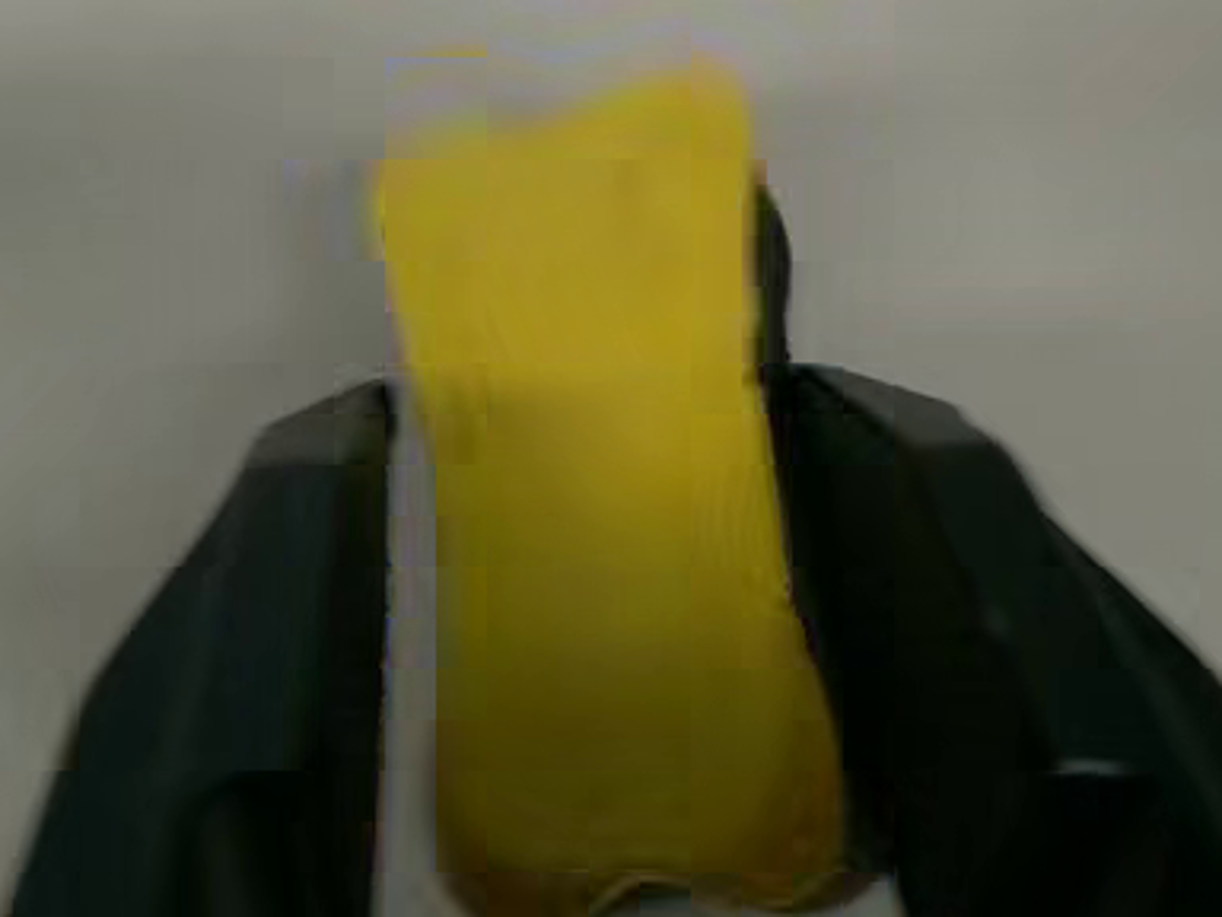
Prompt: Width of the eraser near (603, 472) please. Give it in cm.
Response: I'd say 2.5 cm.

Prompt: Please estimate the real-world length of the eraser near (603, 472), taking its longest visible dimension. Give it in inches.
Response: About 2.2 in.

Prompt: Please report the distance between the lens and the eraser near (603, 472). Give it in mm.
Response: The depth is 88 mm.

